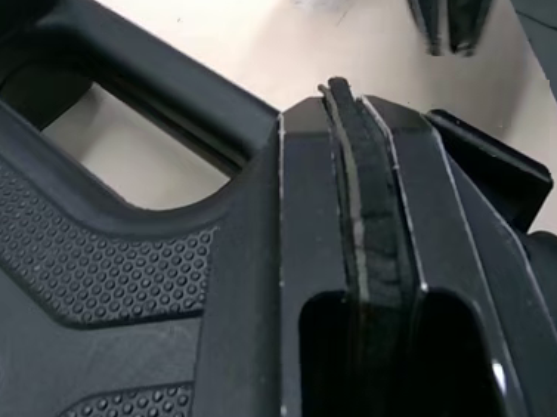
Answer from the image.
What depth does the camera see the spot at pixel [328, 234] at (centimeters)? 6.3 cm
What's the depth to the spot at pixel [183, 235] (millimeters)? 93 mm
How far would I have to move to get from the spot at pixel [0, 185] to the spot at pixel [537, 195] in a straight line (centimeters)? 10.0 cm
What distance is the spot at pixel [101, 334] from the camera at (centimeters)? 8.7 cm
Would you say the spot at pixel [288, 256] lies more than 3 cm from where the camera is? Yep
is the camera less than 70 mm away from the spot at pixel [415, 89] Nope
